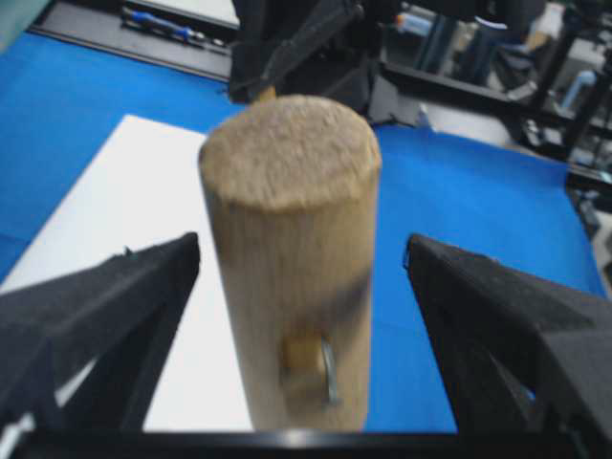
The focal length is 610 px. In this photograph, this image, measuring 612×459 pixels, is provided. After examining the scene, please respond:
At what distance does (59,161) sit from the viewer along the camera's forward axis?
576 mm

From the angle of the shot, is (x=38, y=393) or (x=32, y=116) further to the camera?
(x=32, y=116)

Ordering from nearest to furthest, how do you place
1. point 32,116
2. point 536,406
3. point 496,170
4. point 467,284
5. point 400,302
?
point 536,406 → point 467,284 → point 400,302 → point 32,116 → point 496,170

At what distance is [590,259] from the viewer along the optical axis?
61.3cm

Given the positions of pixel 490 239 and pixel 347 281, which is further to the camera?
pixel 490 239

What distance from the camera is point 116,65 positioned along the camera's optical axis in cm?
74.5

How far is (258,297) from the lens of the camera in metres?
0.128

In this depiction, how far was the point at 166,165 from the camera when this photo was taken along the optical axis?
599 millimetres

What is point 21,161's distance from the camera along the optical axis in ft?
1.853

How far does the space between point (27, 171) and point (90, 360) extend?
50.2cm

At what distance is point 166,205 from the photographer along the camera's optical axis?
0.551 m

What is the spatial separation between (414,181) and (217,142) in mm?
583

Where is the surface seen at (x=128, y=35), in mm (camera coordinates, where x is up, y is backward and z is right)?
(271, -820, -229)

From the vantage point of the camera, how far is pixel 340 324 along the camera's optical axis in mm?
138

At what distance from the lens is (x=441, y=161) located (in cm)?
73.1

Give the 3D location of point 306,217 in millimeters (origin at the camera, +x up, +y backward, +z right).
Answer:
(4, -109, 1)

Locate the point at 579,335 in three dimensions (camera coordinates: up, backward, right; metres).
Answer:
(-0.015, -0.095, 0.042)

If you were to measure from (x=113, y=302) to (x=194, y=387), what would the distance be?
0.307m

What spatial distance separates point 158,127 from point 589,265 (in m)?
0.456

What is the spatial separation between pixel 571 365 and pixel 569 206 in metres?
0.667

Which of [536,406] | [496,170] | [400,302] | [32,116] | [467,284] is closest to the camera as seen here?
[536,406]

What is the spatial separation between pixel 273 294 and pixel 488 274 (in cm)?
4.4

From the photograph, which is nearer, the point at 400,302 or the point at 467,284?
the point at 467,284
